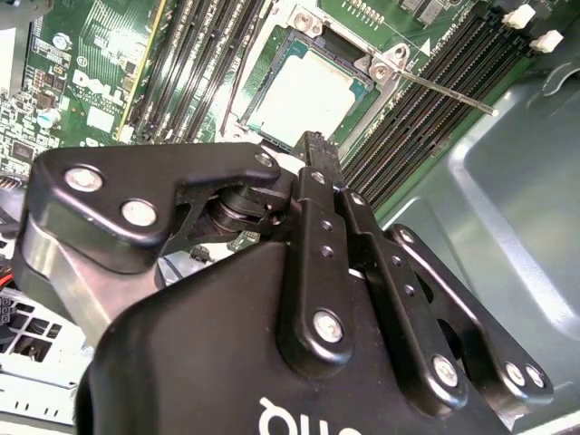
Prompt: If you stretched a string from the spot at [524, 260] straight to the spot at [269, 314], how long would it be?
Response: I get 13.0cm.

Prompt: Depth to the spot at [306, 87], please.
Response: Depth: 18.7cm.

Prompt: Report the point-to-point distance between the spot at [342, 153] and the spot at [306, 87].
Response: Somewhere around 4.8cm.

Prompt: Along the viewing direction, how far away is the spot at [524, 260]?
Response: Roughly 15.1cm.

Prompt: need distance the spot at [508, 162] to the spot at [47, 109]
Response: Best guess: 25.0cm.

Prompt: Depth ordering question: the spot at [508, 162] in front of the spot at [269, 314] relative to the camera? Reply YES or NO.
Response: NO

